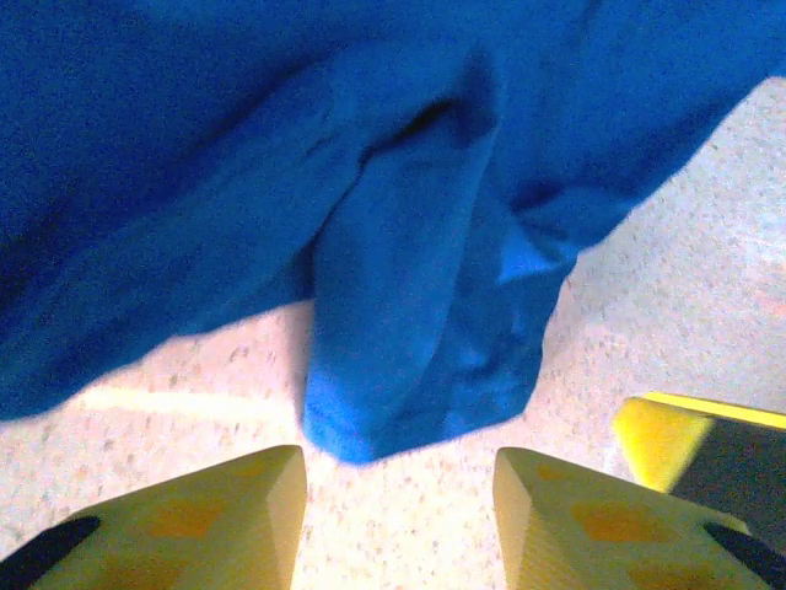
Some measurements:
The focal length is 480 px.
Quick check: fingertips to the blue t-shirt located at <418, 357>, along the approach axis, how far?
83 millimetres ahead.

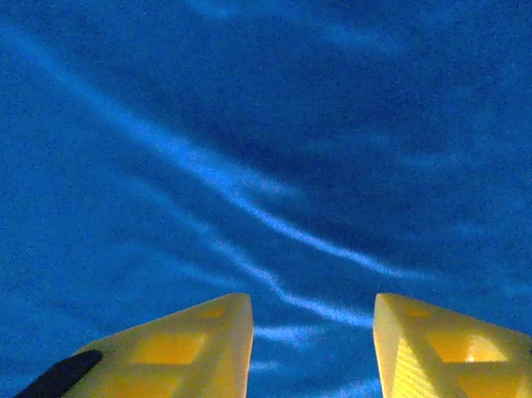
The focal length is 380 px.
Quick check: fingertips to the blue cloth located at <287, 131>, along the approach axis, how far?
55 millimetres ahead.

